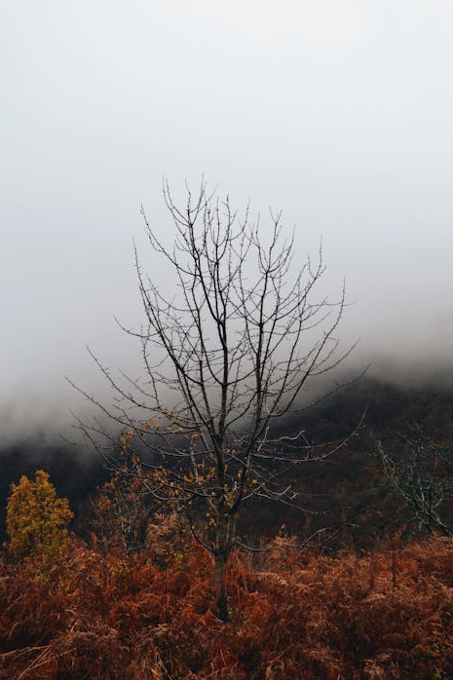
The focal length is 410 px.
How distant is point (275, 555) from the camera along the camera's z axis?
6.67 m

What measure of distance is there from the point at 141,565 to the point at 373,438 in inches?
525

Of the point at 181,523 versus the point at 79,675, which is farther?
the point at 181,523

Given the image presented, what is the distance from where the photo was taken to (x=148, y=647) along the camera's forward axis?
4058mm

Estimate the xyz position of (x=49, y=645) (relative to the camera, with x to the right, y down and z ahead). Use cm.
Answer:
(-164, 285, 381)

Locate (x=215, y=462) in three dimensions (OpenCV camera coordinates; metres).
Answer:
(-0.13, 1.53, 5.02)

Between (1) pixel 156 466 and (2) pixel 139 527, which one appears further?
(2) pixel 139 527

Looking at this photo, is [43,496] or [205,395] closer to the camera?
[205,395]

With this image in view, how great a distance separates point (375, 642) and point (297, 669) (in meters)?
1.04

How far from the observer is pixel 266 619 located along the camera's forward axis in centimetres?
463

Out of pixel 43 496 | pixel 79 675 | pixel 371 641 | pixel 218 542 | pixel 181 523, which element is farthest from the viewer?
pixel 43 496

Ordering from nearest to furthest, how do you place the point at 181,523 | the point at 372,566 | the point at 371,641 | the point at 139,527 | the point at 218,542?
1. the point at 371,641
2. the point at 218,542
3. the point at 372,566
4. the point at 181,523
5. the point at 139,527

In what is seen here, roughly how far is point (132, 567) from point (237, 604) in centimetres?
177

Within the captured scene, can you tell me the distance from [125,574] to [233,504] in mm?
2231

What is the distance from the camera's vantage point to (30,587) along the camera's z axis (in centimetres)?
495

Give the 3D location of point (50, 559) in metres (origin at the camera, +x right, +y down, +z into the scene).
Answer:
(-2.69, 3.40, 6.27)

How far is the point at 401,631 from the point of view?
4340 mm

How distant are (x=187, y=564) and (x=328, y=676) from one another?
3.10 m

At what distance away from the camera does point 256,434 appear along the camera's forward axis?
15.8ft

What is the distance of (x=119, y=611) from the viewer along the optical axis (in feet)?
16.2

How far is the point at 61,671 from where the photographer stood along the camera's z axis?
143 inches

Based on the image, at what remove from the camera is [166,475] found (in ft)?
17.7

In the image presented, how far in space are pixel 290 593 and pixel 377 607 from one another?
3.67 feet
